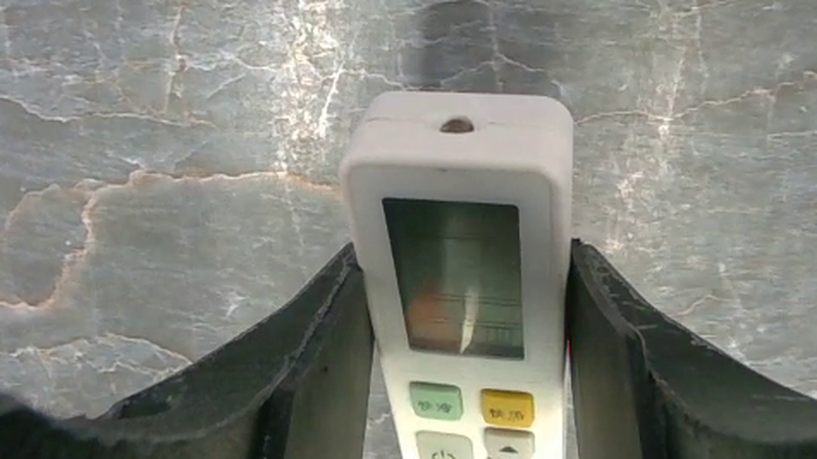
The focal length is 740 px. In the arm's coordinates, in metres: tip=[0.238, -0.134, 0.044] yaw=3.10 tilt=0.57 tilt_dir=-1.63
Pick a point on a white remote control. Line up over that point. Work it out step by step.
White remote control: pixel (461, 272)
Where the gripper would land: (471, 266)
Error right in the picture ≈ -0.001 m
Error up in the picture ≈ 0.010 m
Picture right, in the arm's axes = (cos(yaw), sin(yaw)) = (cos(3.10), sin(3.10)) = (-0.999, 0.042)
Picture up, in the arm's axes = (-sin(yaw), cos(yaw)) = (-0.042, -0.999)
Move = error right × picture right + error up × picture up = -0.001 × (-0.999, 0.042) + 0.010 × (-0.042, -0.999) = (0.001, -0.010) m
Goal = tip + move = (0.238, -0.134) + (0.001, -0.010) = (0.239, -0.144) m
Distance to move = √(0.001² + (-0.010)²) = 0.010 m
Lined up already (within 0.02 m)? 0.010 < 0.02, so yes
